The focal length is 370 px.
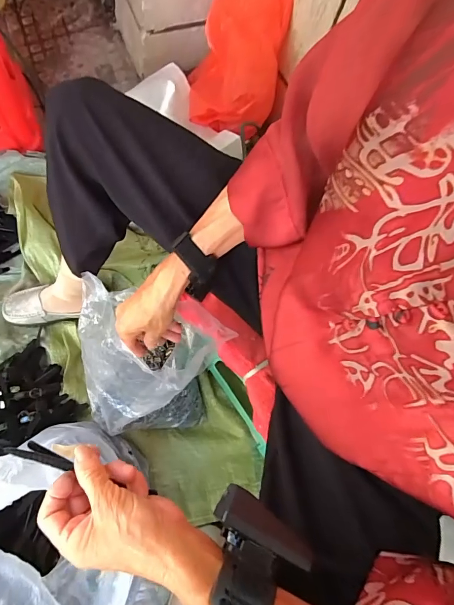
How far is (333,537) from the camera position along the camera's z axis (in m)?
0.327

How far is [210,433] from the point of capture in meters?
0.660

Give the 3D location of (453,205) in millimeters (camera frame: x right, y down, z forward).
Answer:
(109, -48, 228)

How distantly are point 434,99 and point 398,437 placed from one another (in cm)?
21.7

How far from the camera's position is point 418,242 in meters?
0.239

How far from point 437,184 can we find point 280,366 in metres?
0.193

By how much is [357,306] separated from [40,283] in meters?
0.630

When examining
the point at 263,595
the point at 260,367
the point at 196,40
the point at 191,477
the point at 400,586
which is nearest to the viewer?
the point at 263,595

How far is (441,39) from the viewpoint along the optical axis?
206 millimetres

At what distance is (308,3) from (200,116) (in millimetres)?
244

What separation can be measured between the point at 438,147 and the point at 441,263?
0.062m

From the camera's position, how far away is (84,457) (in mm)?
267

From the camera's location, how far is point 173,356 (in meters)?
0.606

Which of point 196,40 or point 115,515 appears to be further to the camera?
point 196,40

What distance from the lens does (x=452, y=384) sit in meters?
0.257

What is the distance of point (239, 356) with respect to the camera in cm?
50.9

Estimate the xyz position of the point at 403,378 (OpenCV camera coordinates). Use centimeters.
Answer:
(11.2, 5.5, 29.0)

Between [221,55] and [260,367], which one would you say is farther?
[221,55]

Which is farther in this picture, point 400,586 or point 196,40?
point 196,40

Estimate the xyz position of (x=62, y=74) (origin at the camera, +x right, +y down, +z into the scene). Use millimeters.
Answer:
(-456, -604, 949)

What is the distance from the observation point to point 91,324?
0.482m

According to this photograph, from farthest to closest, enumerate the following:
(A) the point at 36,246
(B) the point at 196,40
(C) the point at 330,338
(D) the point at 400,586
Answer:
1. (B) the point at 196,40
2. (A) the point at 36,246
3. (C) the point at 330,338
4. (D) the point at 400,586

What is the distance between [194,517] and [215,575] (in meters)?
0.383
